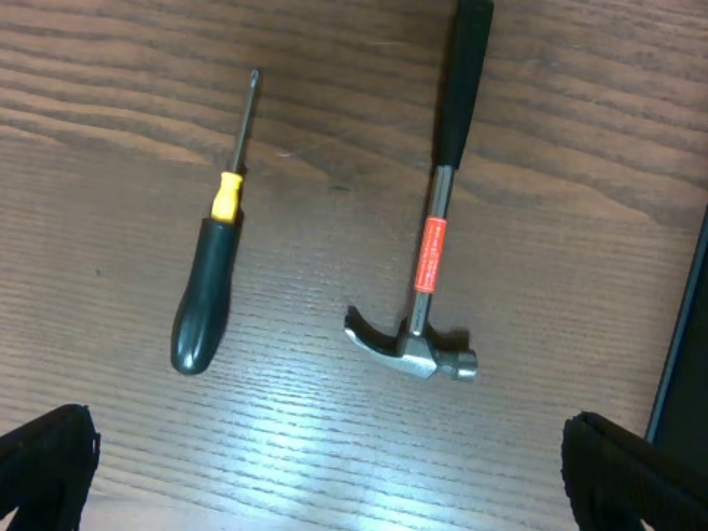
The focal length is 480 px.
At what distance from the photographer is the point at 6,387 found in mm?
244

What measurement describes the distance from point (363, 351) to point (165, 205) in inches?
4.92

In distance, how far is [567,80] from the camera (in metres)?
0.24

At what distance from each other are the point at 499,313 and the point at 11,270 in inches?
9.96

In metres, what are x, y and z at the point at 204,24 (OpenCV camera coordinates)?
(-0.074, -0.119, 0.232)

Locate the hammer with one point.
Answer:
(424,295)

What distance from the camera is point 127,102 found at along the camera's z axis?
0.23 m

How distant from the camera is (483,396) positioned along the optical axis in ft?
0.82

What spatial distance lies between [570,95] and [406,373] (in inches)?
6.29

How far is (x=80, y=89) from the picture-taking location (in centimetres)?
23.3

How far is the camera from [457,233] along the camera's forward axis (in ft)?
0.79

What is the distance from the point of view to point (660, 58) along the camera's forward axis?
237mm

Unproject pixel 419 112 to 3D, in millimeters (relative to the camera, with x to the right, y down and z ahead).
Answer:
(32, -75, 237)

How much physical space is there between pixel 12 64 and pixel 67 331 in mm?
138

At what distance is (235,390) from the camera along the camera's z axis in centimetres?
24.7
